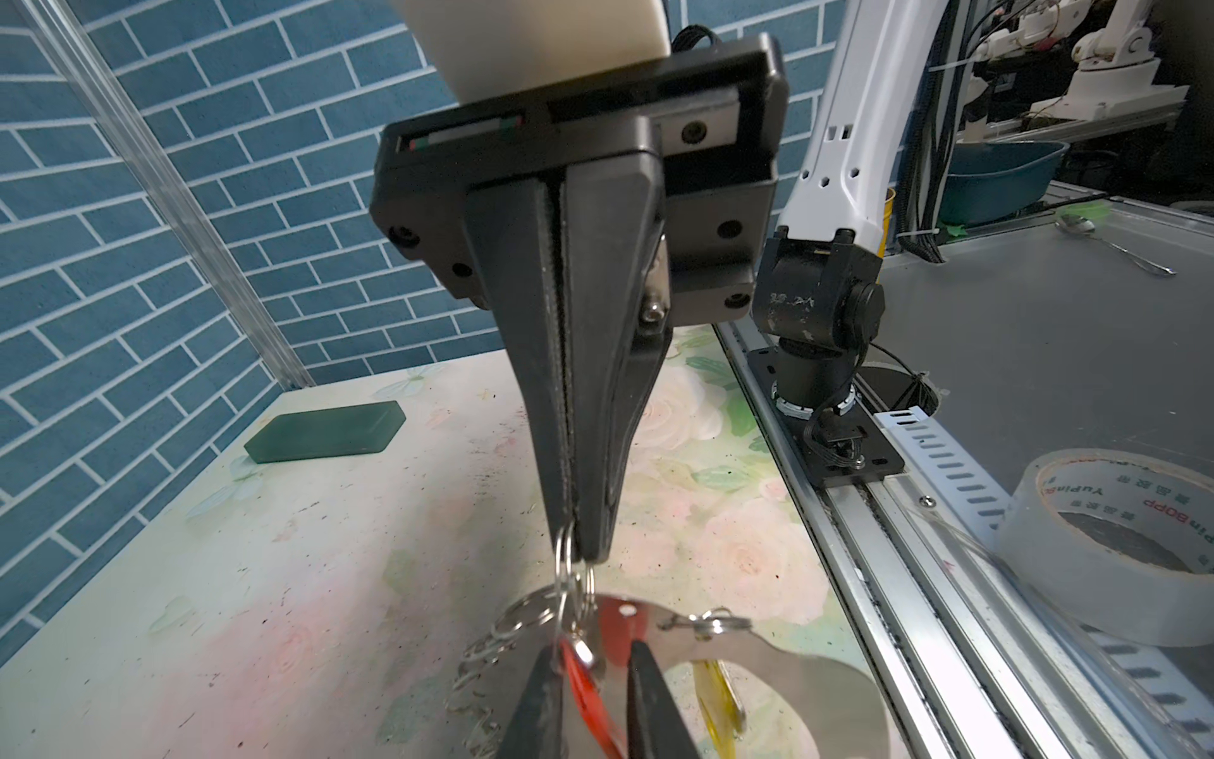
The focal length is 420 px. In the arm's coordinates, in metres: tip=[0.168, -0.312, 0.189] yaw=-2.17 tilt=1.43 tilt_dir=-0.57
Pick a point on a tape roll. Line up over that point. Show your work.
Tape roll: at (1094, 499)
Where the gripper would land: (586, 662)
Offset right in the picture ≈ 0.295 m
Offset up in the picture ≈ 0.144 m
Picture right, in the arm's axes = (cos(yaw), sin(yaw)) = (cos(-2.17), sin(-2.17)) = (-0.564, -0.826)
Picture up, in the arm's axes = (-sin(yaw), cos(yaw)) = (0.826, -0.564)
Move = offset right * picture right + offset up * picture up = 0.295 * (-0.564, -0.826) + 0.144 * (0.826, -0.564) = (-0.047, -0.325) m
New position = tip + move = (0.168, -0.312) + (-0.047, -0.325) = (0.121, -0.637) m
Distance to move = sqrt((-0.047)^2 + (-0.325)^2) = 0.328 m
Already lined up (within 0.02 m)? 0.328 >= 0.02, so no
